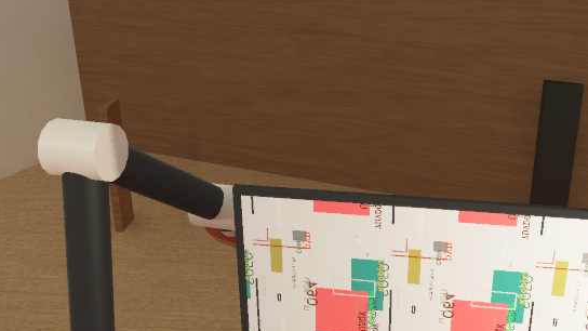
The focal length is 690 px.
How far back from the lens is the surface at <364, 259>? 700 mm
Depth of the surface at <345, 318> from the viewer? 732 mm
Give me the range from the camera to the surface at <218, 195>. 1040 mm
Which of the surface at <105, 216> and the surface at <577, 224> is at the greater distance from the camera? The surface at <105, 216>
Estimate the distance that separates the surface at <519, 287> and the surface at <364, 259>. 159 mm
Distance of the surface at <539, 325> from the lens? 680 mm
